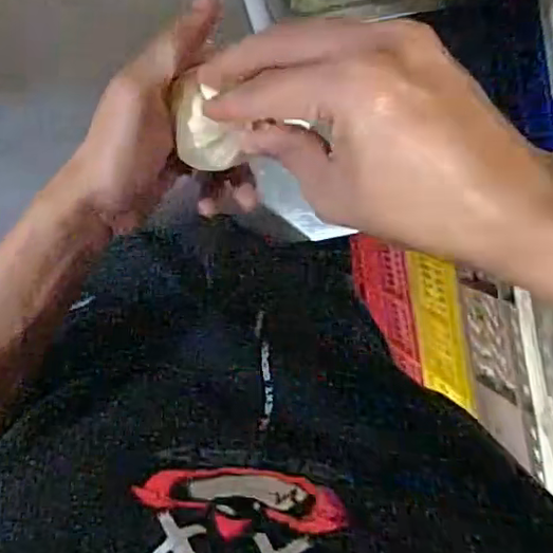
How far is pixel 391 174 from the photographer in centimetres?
23.2

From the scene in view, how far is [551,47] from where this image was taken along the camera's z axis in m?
0.553

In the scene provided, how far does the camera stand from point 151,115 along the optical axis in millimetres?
282

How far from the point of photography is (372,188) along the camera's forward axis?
0.237 metres

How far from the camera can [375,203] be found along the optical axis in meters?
0.241

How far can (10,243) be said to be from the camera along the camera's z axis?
304 mm

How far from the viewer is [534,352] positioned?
77.6 cm

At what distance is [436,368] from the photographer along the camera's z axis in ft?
3.351

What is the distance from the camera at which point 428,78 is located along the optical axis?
216mm
